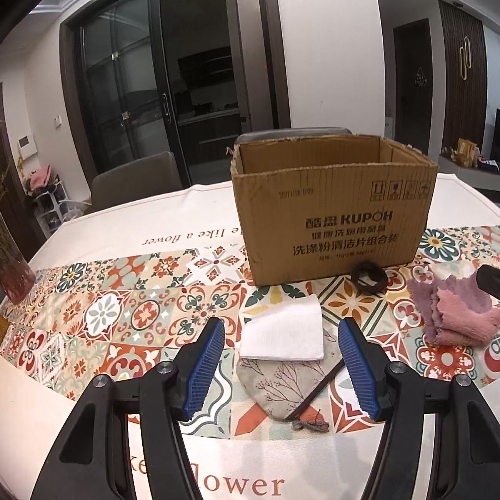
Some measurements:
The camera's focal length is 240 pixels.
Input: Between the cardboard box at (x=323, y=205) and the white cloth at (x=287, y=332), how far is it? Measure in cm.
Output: roughly 13.0 cm
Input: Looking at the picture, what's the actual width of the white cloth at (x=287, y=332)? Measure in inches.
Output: Something like 3.0 in.
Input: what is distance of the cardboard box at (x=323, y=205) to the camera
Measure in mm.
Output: I'd estimate 233 mm.
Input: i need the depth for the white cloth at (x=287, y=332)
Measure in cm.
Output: I'd say 21.6 cm.
